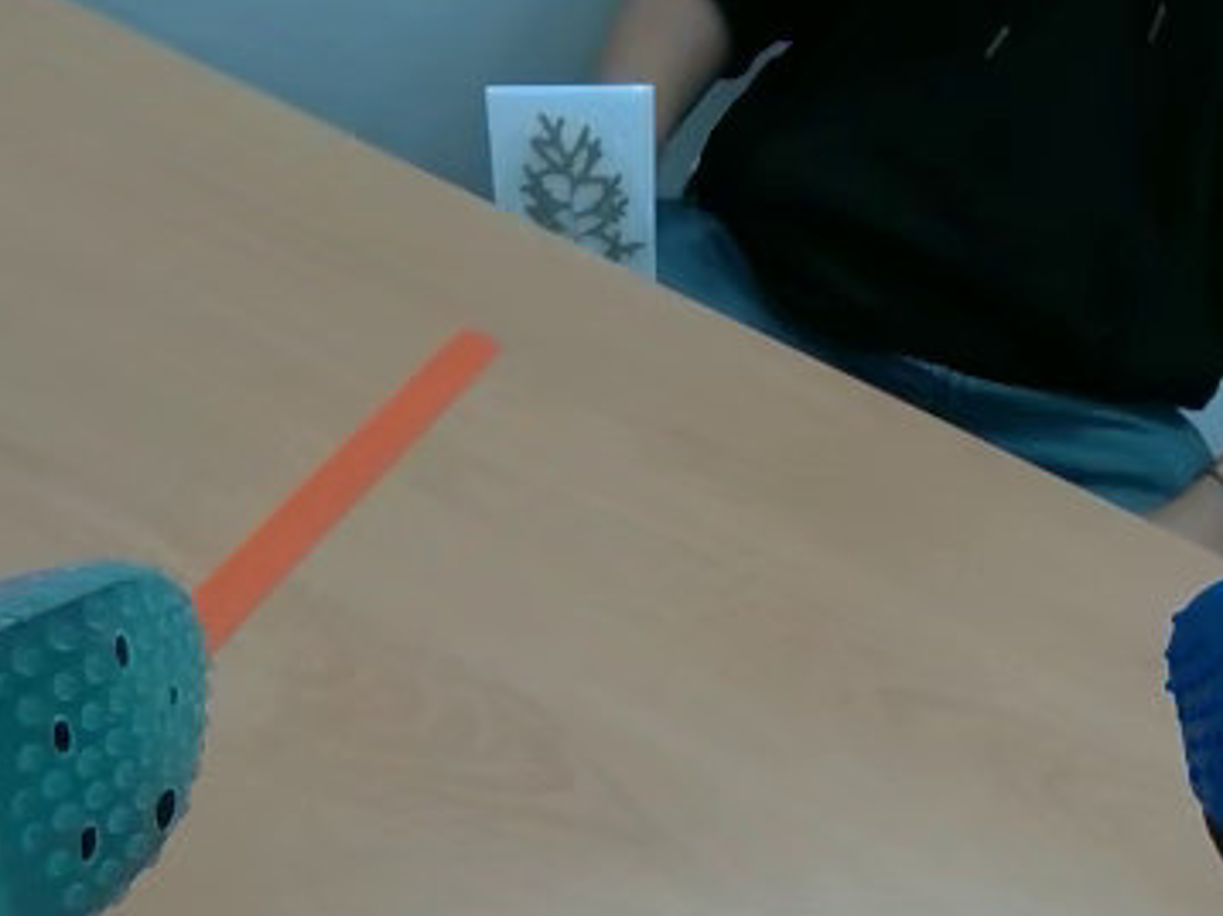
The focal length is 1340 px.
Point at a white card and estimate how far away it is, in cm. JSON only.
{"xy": [568, 148], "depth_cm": 80.6}
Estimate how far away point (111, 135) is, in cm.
60.9
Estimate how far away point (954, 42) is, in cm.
78.7
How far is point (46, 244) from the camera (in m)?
0.544
